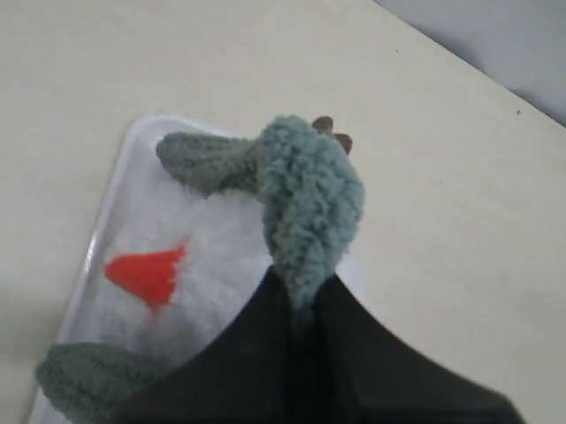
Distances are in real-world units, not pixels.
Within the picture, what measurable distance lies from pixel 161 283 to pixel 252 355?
107 mm

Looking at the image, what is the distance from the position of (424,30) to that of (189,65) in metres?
0.284

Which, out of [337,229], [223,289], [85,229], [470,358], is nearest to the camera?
[337,229]

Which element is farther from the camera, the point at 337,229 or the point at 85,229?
the point at 85,229

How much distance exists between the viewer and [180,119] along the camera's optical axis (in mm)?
355

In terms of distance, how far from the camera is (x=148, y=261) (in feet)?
0.570

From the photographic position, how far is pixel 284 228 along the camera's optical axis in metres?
0.108

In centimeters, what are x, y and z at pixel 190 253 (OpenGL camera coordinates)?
(-3.7, -2.4, -17.5)

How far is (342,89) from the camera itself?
1.428 ft

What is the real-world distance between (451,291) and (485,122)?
0.209m

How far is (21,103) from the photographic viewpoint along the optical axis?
30.9cm

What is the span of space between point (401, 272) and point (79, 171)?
0.965 ft

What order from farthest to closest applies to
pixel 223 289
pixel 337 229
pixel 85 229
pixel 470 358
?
pixel 470 358 > pixel 85 229 > pixel 223 289 > pixel 337 229

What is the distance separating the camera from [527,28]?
0.463 m

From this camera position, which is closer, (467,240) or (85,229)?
(85,229)

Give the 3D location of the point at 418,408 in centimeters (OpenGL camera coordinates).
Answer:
(1.6, -2.5, -5.2)

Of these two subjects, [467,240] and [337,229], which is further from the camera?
[467,240]

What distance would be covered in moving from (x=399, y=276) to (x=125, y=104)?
287 mm

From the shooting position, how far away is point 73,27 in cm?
33.6

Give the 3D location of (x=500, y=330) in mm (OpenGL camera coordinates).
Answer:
(228, -143, -459)

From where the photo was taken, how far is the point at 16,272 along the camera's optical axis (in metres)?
0.286

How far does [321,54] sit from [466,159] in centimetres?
20.2

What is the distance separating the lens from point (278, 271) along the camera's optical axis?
10.9 centimetres
